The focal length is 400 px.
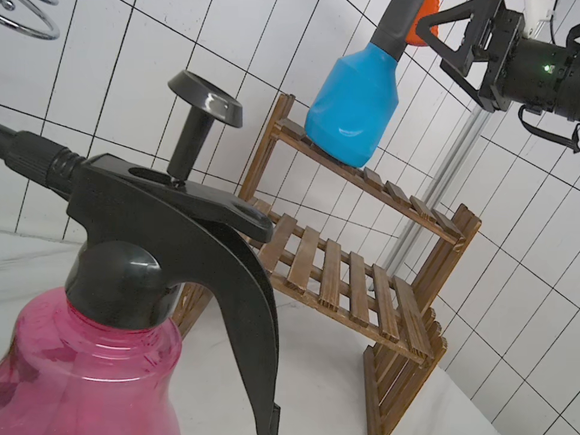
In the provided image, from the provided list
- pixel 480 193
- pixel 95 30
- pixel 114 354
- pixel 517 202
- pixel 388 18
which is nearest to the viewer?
pixel 114 354

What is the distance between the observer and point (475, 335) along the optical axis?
0.769 m

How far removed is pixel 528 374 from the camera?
674 mm

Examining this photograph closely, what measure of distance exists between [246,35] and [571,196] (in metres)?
0.618

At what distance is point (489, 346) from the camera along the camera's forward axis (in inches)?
29.21

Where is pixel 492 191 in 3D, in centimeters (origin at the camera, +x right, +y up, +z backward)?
(43.5, 5.1, -81.4)

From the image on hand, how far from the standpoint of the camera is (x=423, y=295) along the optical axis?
0.553 m

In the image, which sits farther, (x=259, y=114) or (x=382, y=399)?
(x=259, y=114)

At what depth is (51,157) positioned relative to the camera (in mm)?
200

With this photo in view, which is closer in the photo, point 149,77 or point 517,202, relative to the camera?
point 149,77

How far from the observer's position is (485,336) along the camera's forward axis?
752 millimetres

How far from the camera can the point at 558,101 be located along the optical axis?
353 mm

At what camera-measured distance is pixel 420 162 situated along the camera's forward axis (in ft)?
2.979

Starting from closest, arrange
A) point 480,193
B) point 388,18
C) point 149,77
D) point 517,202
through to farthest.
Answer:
point 388,18 < point 149,77 < point 517,202 < point 480,193

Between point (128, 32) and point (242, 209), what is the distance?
0.412m

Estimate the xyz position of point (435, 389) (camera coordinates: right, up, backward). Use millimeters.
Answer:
(269, -296, -680)

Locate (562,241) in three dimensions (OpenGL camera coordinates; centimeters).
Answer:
(51.1, -4.1, -68.5)

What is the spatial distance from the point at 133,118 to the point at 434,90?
572 millimetres

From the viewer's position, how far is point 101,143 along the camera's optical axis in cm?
58.2

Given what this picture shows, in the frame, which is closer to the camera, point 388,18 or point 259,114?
point 388,18

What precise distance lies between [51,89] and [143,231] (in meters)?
0.407

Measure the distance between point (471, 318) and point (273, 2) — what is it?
644 mm

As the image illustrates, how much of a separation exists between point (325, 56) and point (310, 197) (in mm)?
254
